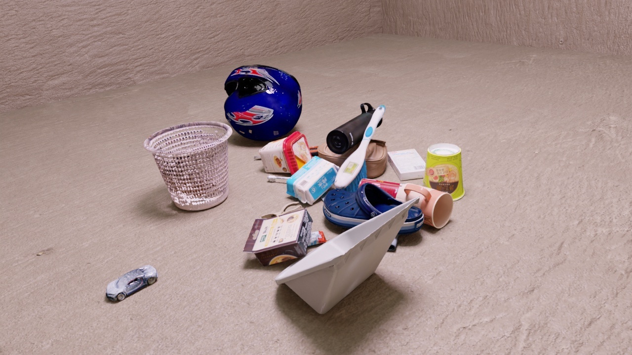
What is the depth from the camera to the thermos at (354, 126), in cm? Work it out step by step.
Edges: (329, 149), (374, 109)
Physical span across the line of sight ≈ 17.1 cm
Span in pixels = √((374 − 329)² + (149 − 109)²) = 60 px
Focal length ≈ 450 px
Depth = focal length × physical span ÷ span in pixels = 450 × 17.1 ÷ 60 = 128.3 cm
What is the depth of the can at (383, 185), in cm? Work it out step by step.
Edges: (361, 179), (398, 191)
Physical span across the line of sight ≈ 9.8 cm
Span in pixels = √((398 − 361)² + (191 − 179)²) = 39 px
Depth = focal length × physical span ÷ span in pixels = 450 × 9.8 ÷ 39 = 113.1 cm
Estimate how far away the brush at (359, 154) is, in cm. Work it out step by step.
Edges: (385, 106), (335, 188)
Physical span across the line of sight ≈ 25.6 cm
Span in pixels = √((385 − 335)² + (188 − 106)²) = 96 px
Depth = focal length × physical span ÷ span in pixels = 450 × 25.6 ÷ 96 = 120.0 cm
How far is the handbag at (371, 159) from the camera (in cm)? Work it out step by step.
Edges: (318, 155), (387, 150)
Physical span across the line of sight ≈ 20.5 cm
Span in pixels = √((387 − 318)² + (155 − 150)²) = 69 px
Depth = focal length × physical span ÷ span in pixels = 450 × 20.5 ÷ 69 = 133.7 cm
